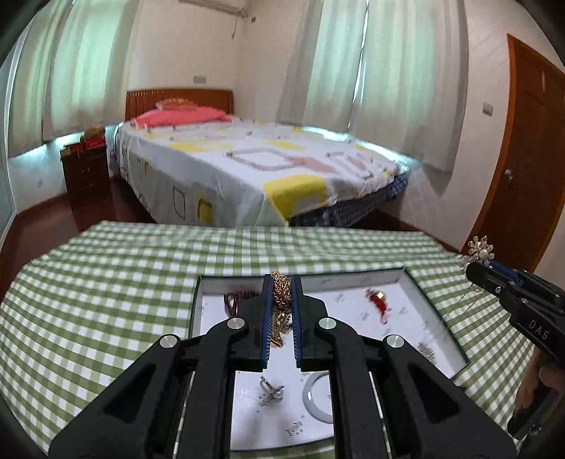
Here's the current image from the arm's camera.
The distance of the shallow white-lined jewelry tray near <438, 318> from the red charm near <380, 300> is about 0.102 metres.
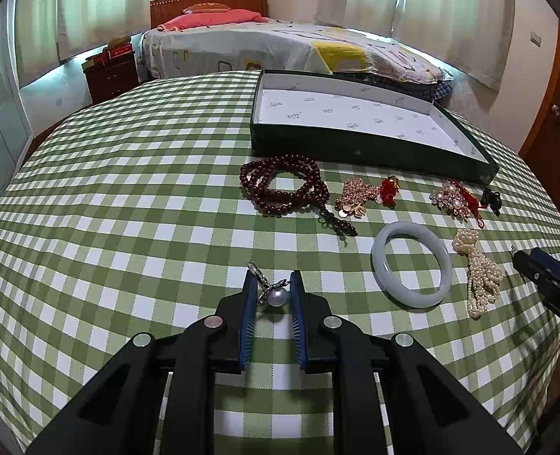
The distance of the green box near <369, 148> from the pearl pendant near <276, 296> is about 0.162 metres.
